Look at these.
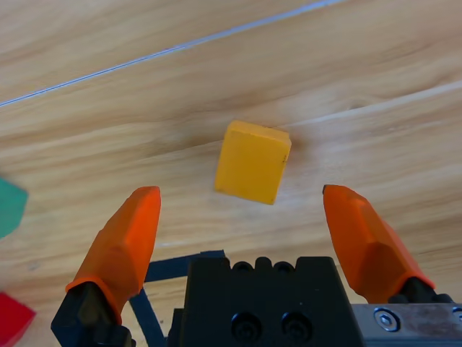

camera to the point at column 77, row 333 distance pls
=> 0.072 metres
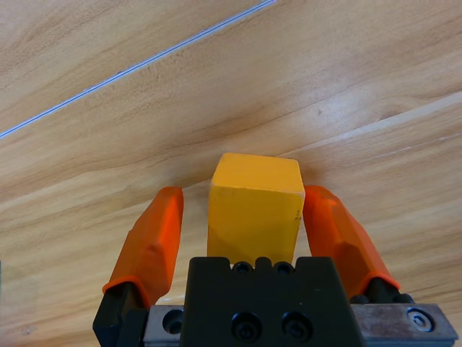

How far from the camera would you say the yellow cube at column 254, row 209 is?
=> 0.114 metres
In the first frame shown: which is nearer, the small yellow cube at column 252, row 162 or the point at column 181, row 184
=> the small yellow cube at column 252, row 162
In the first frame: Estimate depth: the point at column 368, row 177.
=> 0.200 metres
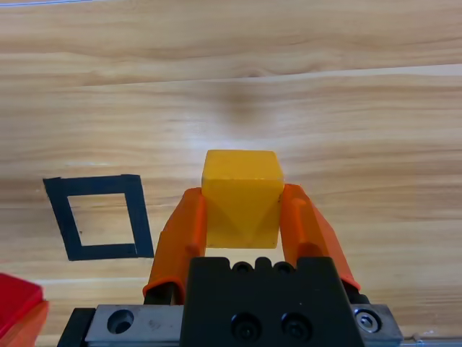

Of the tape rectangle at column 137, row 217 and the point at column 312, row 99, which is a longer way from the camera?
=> the tape rectangle at column 137, row 217
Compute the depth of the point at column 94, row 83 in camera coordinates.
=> 0.252 metres
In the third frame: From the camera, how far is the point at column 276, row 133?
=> 0.267 metres
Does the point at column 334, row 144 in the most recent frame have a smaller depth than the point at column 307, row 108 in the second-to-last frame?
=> no
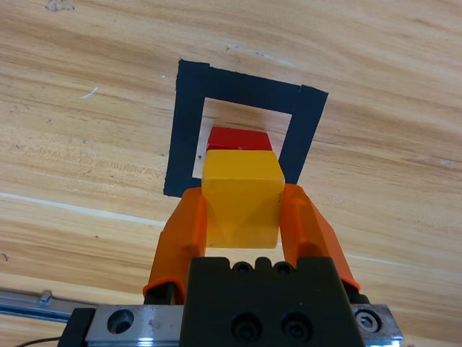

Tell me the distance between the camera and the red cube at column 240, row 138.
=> 0.186 metres
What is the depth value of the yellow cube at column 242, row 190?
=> 0.133 metres
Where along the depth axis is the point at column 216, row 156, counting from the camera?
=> 0.151 metres
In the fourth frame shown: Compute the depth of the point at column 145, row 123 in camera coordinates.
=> 0.203 metres
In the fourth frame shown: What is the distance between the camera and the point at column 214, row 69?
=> 0.186 metres
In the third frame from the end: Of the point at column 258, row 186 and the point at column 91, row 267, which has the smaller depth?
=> the point at column 258, row 186
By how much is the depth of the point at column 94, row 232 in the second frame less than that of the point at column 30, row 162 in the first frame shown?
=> 0.045 metres
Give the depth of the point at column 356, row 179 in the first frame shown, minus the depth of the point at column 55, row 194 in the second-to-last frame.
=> -0.093 metres
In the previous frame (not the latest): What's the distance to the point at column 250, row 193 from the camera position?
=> 0.135 metres
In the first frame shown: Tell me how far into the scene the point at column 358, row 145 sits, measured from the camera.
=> 0.194 metres
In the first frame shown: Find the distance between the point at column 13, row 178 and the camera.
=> 0.231 metres
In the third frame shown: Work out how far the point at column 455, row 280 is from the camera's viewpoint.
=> 0.330 metres
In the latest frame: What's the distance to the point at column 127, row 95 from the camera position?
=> 0.194 metres
